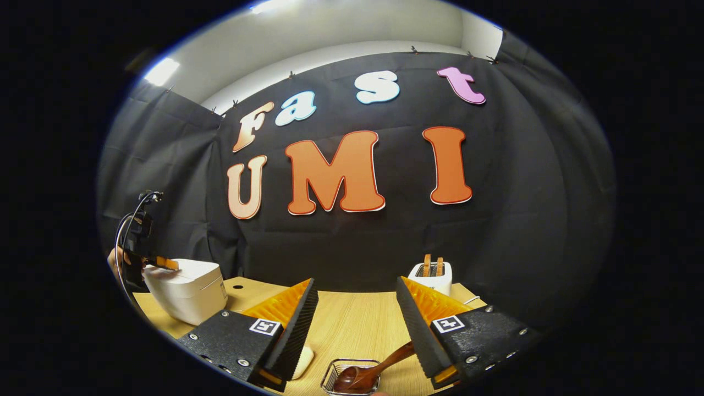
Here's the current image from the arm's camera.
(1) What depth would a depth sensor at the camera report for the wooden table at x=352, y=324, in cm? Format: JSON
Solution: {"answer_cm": 39.3}
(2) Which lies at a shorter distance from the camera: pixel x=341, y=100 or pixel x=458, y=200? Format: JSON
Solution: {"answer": "pixel x=458, y=200"}
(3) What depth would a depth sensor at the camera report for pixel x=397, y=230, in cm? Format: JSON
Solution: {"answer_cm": 56.4}
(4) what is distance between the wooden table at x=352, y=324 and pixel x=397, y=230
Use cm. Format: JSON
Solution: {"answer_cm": 37.0}
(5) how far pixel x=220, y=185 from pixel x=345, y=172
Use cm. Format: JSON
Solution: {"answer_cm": 77.1}
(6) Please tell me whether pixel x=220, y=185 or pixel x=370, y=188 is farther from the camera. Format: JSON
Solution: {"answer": "pixel x=220, y=185"}
